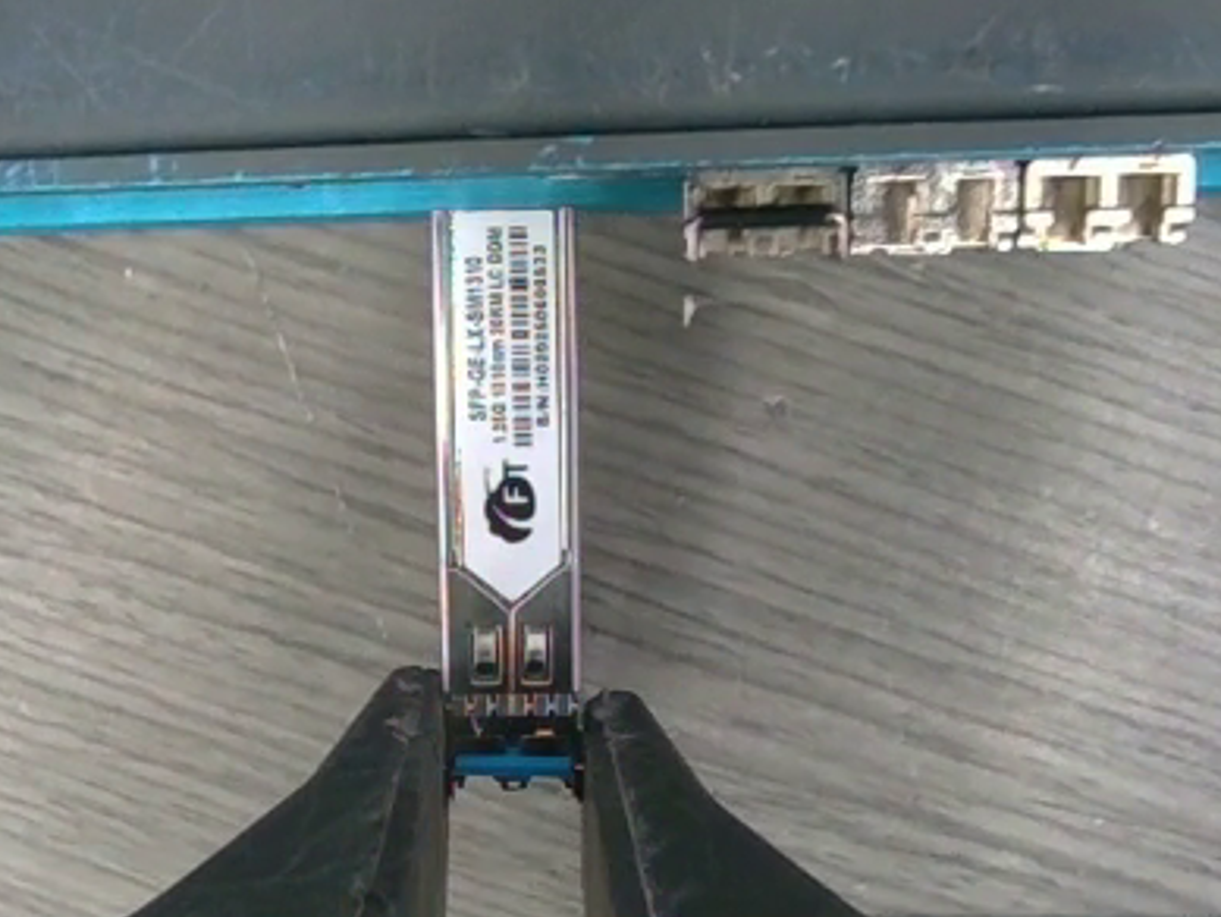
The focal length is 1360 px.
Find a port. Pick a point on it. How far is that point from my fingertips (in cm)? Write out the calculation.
Where the fingertips would meet: at (516, 719), depth ~ 14.9 cm
Port: at (761, 215), depth ~ 11.4 cm
Forward = object depth - fingertip depth = 11.4 - 14.9 = -3.5 cm
Right of the fingertips ~ 2.1 cm
Down from the fingertips ~ -4.7 cm
Distance = sqrt(forward**2 + right**2 + down**2) = sqrt((-3.5)**2 + 2.1**2 + (-4.7)**2) = 6.2 cm
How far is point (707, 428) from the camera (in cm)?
15.2
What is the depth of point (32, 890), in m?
0.17
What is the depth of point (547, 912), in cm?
16.7
